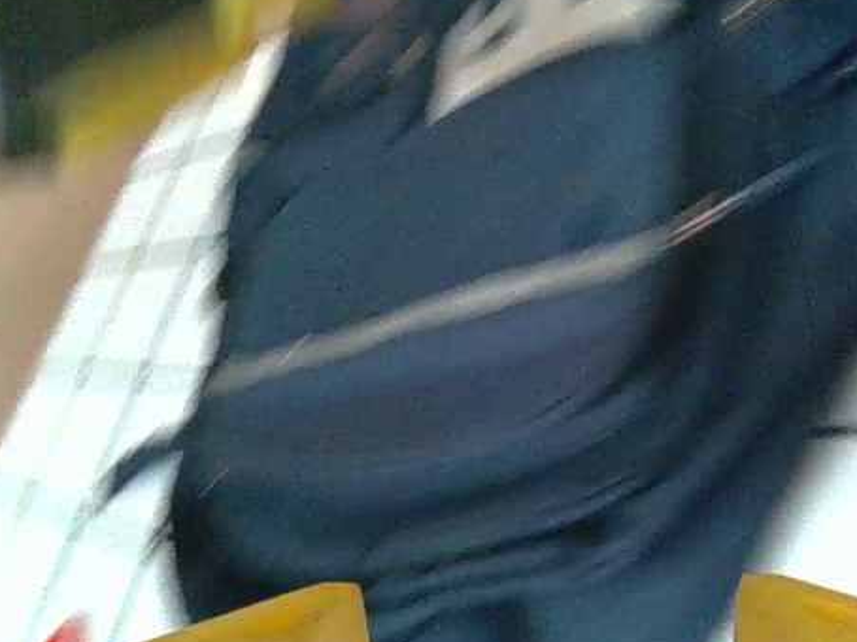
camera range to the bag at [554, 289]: 232 mm
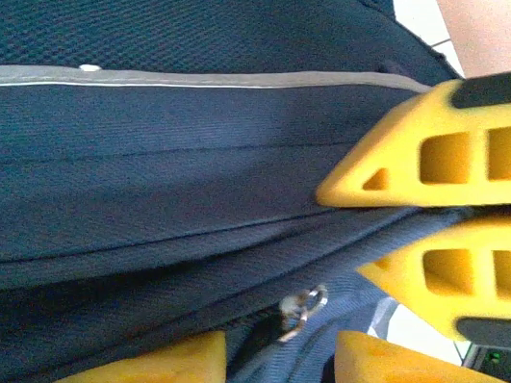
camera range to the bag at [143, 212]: 81 mm
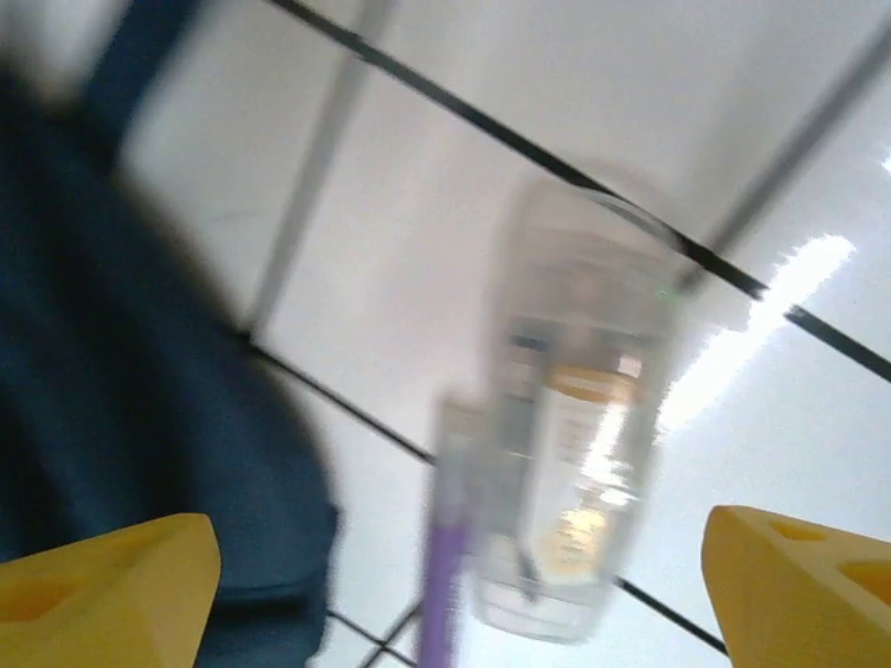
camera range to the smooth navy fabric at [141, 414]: 174 mm
